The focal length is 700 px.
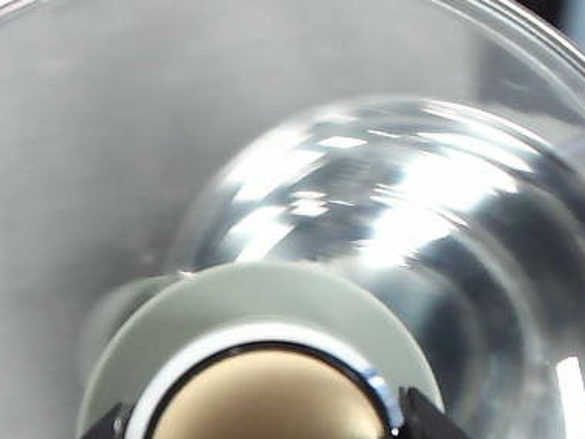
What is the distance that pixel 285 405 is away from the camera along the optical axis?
10.3 centimetres

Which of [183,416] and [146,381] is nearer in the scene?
[183,416]

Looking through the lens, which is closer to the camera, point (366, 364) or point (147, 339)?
point (366, 364)

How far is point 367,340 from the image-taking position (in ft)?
0.441

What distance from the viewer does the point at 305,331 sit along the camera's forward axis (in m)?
0.107

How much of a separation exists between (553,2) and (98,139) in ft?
1.058

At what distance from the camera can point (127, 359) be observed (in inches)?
5.13

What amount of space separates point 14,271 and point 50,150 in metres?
0.088

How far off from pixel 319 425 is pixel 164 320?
40 millimetres

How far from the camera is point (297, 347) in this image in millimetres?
106

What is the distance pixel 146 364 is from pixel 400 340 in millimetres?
51

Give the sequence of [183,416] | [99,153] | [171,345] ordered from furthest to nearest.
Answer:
[99,153] > [171,345] > [183,416]

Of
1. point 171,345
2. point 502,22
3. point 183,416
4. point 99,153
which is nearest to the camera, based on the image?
point 183,416

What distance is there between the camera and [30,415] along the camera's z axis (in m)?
0.427

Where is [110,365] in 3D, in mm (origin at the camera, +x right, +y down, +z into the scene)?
(-35, 28, 132)

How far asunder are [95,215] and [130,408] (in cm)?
37.5

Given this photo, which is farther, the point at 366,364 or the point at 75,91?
the point at 75,91

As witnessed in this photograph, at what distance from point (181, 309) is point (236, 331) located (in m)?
0.026

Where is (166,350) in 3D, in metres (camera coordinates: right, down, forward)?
(-0.023, 0.024, 0.125)

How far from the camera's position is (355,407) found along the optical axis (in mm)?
104

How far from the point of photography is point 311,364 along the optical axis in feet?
0.344

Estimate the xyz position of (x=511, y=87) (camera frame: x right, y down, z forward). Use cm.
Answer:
(6.1, -3.7, 19.9)

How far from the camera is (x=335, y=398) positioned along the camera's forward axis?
0.104 metres
